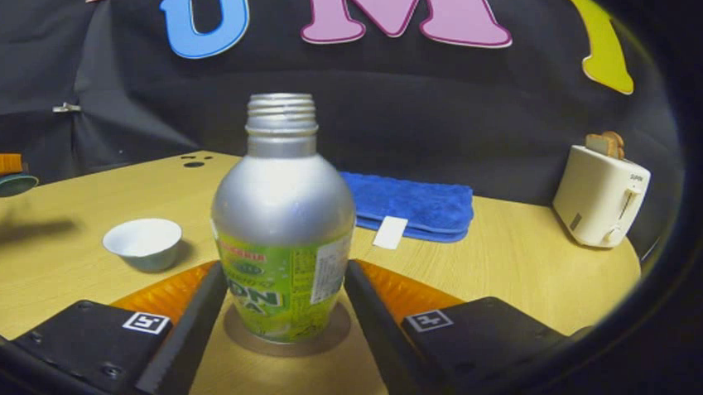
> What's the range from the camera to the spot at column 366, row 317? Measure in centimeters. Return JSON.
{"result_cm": 10.5}
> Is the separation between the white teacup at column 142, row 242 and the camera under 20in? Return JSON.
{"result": true}
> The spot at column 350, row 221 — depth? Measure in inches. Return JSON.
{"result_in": 4.5}
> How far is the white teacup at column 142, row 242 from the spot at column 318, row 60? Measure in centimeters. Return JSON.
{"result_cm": 44.0}
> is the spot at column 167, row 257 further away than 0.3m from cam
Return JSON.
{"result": false}
